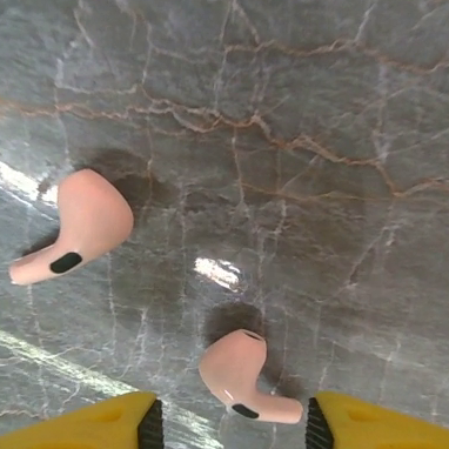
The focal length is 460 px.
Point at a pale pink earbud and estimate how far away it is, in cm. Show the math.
Pixel: (233, 361)
Edges: (222, 339), (268, 420)
Size in the image = √((268 − 222)² + (420 − 339)²) = 93 px
True size ≈ 2.3 cm
Distance from the camera = focal length × true size / size in the image = 460 × 2.3 / 93 = 11.4 cm
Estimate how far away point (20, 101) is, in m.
0.087
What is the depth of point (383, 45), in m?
0.082
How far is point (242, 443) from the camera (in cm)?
12.7
